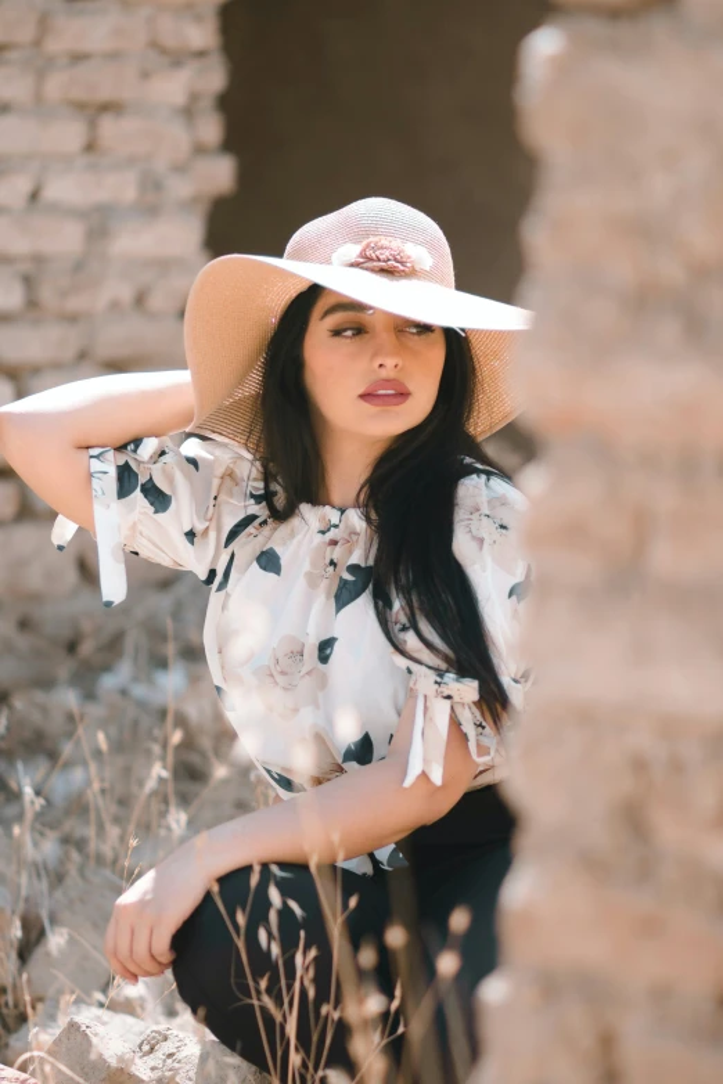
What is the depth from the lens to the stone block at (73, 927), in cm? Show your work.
Edge pixels: (77, 872), (59, 999)
True span across the view ≈ 14.9 cm
Span in pixels = √((77 − 59)² + (999 − 872)²) = 128 px
Focal length ≈ 3250 px
Depth = focal length × true span ÷ span in pixels = 3250 × 14.9 ÷ 128 = 378.3 cm
